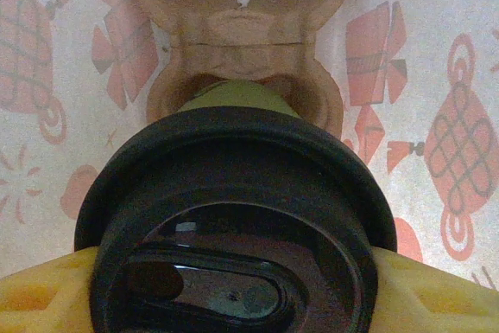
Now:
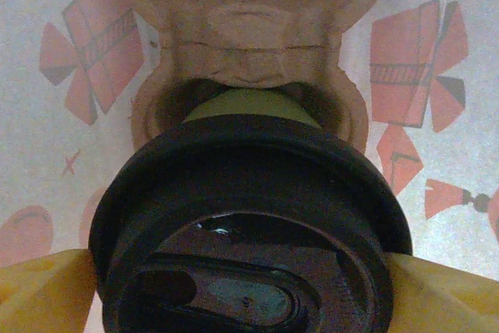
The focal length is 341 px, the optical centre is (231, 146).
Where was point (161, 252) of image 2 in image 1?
on the gripper
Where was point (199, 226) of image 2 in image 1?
moved
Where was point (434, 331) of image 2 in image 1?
on the gripper
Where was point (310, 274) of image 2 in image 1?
on the gripper
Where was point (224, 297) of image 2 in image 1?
moved
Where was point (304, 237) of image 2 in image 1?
on the gripper
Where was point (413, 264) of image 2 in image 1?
on the gripper
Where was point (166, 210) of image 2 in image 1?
on the gripper
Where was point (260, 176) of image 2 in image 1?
moved
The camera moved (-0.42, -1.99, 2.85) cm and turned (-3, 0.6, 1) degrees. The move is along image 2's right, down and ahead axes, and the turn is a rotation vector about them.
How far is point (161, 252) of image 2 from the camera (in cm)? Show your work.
Match in image 1: it moves with the camera, so can't triangulate
Depth by eye ≈ 7.8 cm
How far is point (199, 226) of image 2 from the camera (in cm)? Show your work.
Match in image 1: it moved, so can't triangulate
Depth by eye ≈ 7.4 cm
